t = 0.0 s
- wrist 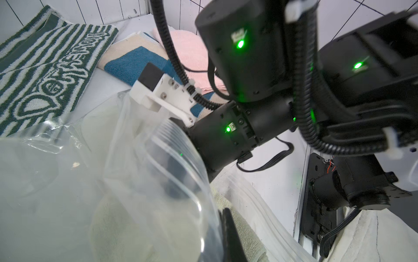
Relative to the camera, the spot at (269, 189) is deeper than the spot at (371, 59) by 21.8 cm.
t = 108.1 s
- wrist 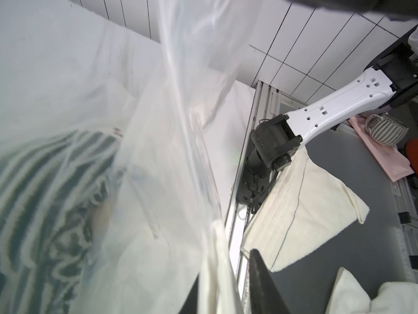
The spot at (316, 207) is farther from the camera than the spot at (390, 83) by 13.9 cm.
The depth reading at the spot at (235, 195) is 39.0 cm.
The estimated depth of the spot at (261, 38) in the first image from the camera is 8.0 cm.
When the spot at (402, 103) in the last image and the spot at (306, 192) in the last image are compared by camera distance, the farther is the spot at (306, 192) in the last image.
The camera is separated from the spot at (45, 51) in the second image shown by 44.3 cm.
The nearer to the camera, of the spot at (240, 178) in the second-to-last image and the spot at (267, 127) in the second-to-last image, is the spot at (267, 127) in the second-to-last image.
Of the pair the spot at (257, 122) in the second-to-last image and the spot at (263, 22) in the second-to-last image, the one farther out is the spot at (257, 122) in the second-to-last image.
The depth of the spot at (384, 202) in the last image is 47.2 cm.
